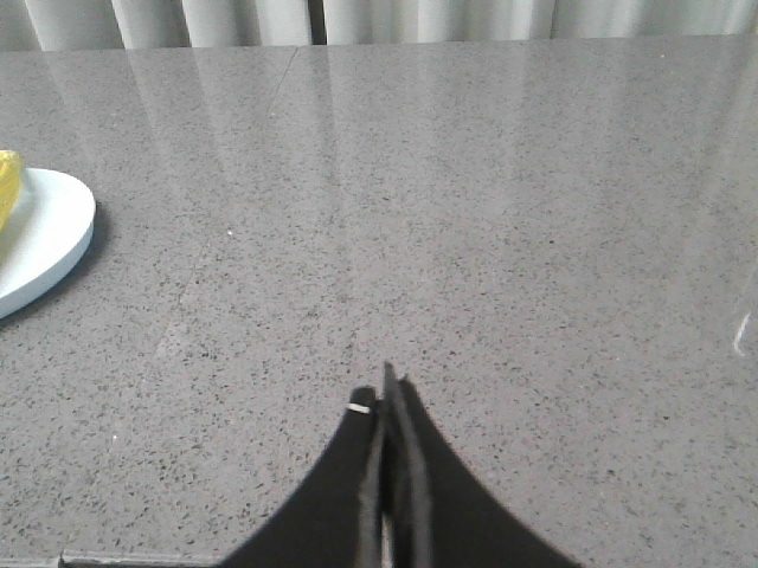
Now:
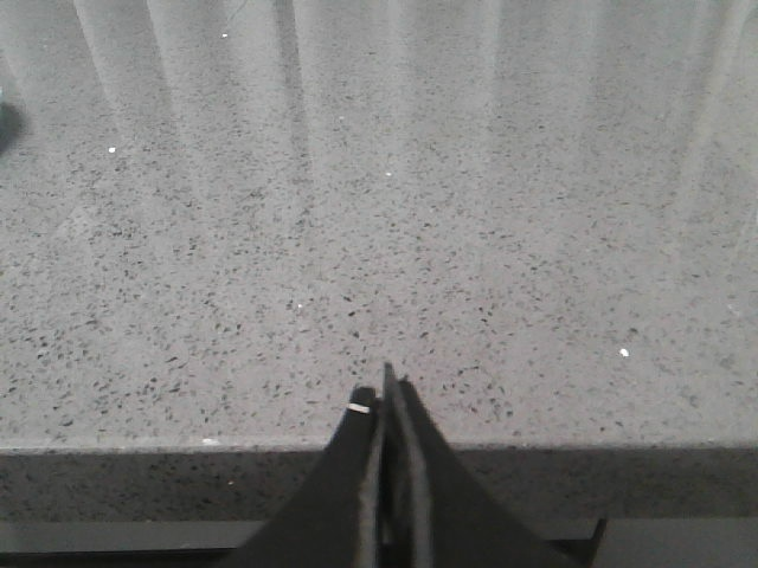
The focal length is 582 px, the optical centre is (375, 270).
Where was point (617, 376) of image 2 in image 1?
[594, 516]
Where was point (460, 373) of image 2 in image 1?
hidden
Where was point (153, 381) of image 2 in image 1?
[248, 506]
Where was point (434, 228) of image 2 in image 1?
[457, 357]
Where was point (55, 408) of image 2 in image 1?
[179, 528]
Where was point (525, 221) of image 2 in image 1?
[532, 353]
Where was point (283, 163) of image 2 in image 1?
[333, 278]
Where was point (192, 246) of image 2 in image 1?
[265, 370]
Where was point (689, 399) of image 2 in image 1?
[647, 539]
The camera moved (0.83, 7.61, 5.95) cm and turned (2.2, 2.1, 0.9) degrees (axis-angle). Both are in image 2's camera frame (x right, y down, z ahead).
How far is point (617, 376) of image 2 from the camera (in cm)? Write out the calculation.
Match in image 1: (594, 516)
Lens distortion: small
With the camera's turn undone = (594, 516) rotated by (-2.2, -2.1, -0.9) degrees = (577, 536)
Parallax in y = 536 - 376 = 160 px
Pixels from centre = 536 - 270 = 266 px
Depth = (focal length * move down - pixels from centre * move ahead) / parallax = (582 * 7.61 - 266 * 5.95) / 160 = (4429.02 - 1582.7) / 160 = 2846.32 / 160 = 17.8 cm
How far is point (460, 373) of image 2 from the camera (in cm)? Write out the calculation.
Match in image 1: hidden, so can't triangulate
Depth by eye ≈ 18.4 cm
